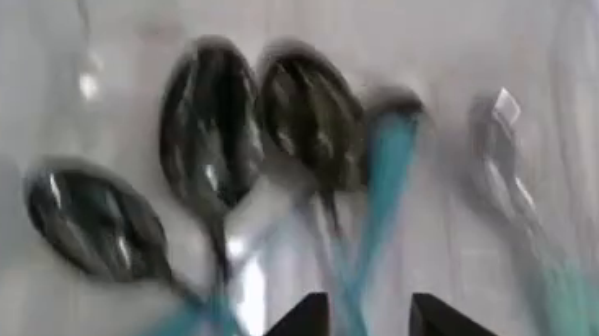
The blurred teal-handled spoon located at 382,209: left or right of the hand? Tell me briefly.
That's right.
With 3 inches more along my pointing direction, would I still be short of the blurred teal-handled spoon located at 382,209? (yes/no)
Yes.
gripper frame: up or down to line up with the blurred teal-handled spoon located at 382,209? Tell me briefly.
You'd move down.
